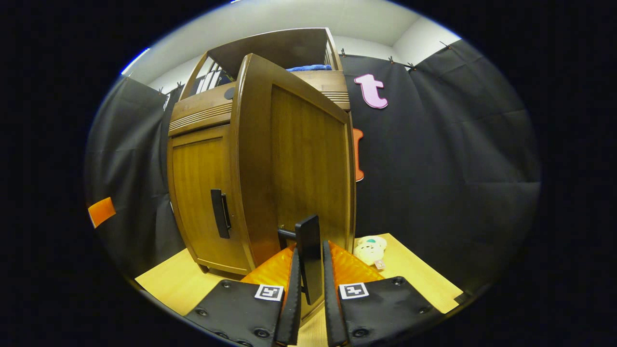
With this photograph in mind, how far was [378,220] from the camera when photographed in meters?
0.875

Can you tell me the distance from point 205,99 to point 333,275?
55.9 cm

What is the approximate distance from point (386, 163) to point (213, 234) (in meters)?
0.939

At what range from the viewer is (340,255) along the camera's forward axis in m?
0.112

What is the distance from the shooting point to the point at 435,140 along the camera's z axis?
737 mm

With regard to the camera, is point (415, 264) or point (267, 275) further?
point (415, 264)

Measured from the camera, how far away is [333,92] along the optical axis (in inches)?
13.41

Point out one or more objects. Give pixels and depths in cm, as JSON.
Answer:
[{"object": "small plush toy", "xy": [370, 249], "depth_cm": 59.1}]

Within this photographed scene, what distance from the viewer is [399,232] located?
2.787ft

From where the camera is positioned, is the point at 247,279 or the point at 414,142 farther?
the point at 414,142

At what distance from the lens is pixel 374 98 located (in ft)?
2.662

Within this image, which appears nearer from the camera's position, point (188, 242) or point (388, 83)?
point (188, 242)

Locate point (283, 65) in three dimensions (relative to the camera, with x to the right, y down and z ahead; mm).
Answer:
(-153, -758, 681)

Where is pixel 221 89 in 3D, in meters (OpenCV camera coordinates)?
(-0.272, -0.309, 0.346)

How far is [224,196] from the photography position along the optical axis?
367 millimetres

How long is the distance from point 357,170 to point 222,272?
36.19 inches

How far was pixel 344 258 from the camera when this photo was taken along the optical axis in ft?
0.349

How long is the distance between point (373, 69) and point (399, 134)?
60.3cm
